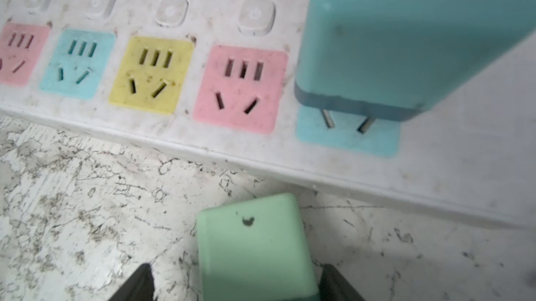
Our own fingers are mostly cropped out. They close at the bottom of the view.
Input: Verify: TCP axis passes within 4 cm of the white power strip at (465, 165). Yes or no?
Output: no
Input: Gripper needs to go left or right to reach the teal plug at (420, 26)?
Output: right
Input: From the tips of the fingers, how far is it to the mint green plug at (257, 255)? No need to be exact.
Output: ~2 cm
